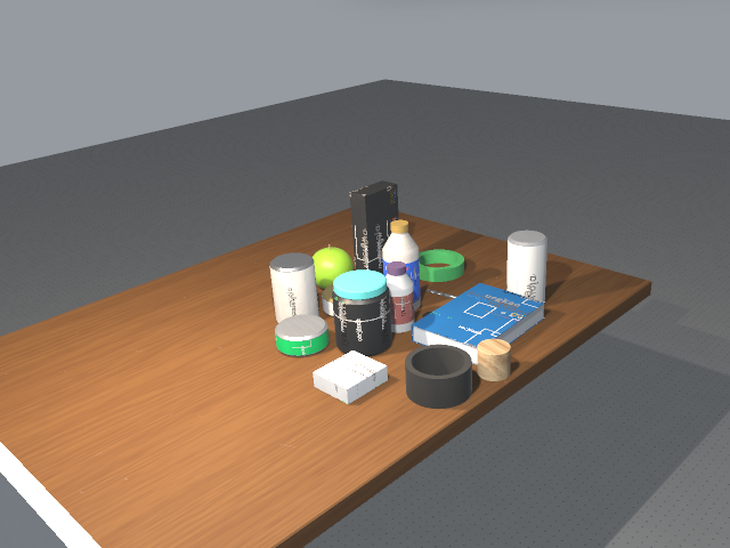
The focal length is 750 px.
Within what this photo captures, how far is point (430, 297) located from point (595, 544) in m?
0.764

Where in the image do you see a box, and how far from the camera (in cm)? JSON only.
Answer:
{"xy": [372, 223], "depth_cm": 134.1}

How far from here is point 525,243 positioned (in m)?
1.231

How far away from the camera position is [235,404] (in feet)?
3.500

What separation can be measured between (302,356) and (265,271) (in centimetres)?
36.0

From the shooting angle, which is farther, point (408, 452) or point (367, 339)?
point (367, 339)

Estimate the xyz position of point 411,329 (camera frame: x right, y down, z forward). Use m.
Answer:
(0.076, 0.092, 1.237)

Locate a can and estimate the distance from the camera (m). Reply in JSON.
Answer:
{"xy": [527, 264], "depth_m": 1.242}

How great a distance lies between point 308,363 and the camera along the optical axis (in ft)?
3.799

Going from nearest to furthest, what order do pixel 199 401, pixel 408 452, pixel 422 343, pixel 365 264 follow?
pixel 408 452
pixel 199 401
pixel 422 343
pixel 365 264

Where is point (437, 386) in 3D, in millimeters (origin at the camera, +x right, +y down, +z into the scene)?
(98, 152, 1011)

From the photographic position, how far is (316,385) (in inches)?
42.89

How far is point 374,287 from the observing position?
1.129m

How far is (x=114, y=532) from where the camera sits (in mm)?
847

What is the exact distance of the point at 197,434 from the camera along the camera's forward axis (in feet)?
3.305

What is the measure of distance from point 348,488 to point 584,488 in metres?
1.136

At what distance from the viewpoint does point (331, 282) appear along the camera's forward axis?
4.466 ft

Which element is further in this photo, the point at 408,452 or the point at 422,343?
the point at 422,343

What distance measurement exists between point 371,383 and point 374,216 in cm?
37.3
